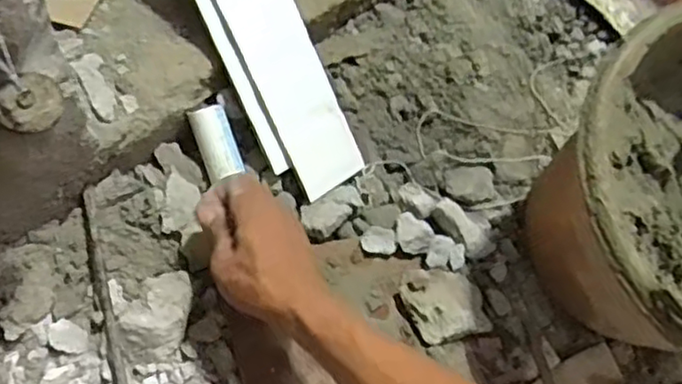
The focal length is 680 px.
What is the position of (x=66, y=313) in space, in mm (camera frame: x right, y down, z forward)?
(-223, 99, 520)

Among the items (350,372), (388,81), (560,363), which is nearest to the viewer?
(350,372)

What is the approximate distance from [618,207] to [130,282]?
363mm

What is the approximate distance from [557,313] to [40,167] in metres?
0.470

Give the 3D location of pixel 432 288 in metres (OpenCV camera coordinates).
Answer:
(0.075, 0.084, 0.604)

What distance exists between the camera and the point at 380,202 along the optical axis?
0.654 metres

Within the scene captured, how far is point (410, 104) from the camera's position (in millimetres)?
706

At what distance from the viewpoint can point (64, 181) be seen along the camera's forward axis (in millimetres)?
519

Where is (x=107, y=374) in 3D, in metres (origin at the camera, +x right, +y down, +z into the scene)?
(-0.185, 0.145, 0.511)

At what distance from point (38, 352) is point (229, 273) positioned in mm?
180

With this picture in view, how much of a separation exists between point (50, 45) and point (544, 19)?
0.527m

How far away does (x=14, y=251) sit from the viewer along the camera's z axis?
52.4 cm

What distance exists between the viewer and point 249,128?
60.0cm

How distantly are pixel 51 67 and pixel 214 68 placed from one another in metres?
0.186

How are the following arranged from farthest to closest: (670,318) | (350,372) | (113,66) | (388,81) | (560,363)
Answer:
(388,81), (560,363), (113,66), (670,318), (350,372)

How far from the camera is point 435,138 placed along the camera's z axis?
2.312 feet

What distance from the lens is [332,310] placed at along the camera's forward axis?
436 millimetres

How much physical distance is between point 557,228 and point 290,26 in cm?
30.7

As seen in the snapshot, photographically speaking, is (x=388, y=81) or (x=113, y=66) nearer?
(x=113, y=66)

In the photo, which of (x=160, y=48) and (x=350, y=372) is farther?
(x=160, y=48)

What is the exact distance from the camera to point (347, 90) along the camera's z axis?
2.248 ft

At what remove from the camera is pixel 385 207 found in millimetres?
652

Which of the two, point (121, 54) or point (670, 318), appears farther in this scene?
point (121, 54)
